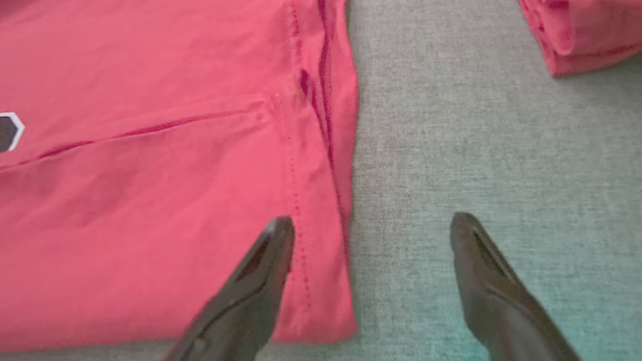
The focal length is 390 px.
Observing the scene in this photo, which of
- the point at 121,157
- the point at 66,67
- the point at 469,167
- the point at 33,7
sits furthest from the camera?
the point at 33,7

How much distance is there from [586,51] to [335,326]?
12.5 centimetres

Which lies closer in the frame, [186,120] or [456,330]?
[456,330]

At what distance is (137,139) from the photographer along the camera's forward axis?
0.161m

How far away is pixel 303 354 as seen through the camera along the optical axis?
11.4cm

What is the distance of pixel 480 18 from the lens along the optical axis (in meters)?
0.167

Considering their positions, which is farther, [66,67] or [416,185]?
[66,67]

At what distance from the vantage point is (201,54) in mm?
188

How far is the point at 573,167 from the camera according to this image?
12.2cm

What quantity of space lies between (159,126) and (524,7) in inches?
6.30

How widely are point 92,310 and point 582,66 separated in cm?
18.7

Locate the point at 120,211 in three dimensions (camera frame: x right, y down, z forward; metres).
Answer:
(-0.071, 0.011, 0.149)

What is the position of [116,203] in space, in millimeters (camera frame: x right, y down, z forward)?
(-73, 9, 151)

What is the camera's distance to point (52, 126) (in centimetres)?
18.2

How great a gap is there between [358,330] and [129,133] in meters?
0.117

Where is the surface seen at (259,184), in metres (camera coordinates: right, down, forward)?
(-0.021, 0.002, 0.139)

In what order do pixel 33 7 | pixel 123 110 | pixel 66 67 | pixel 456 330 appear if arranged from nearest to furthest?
1. pixel 456 330
2. pixel 123 110
3. pixel 66 67
4. pixel 33 7

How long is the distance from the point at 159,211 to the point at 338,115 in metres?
0.072

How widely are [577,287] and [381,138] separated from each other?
0.080 m

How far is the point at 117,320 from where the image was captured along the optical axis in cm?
12.6

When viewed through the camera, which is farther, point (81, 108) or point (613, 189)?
point (81, 108)

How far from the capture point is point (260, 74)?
171 millimetres

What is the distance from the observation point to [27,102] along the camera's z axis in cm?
19.7
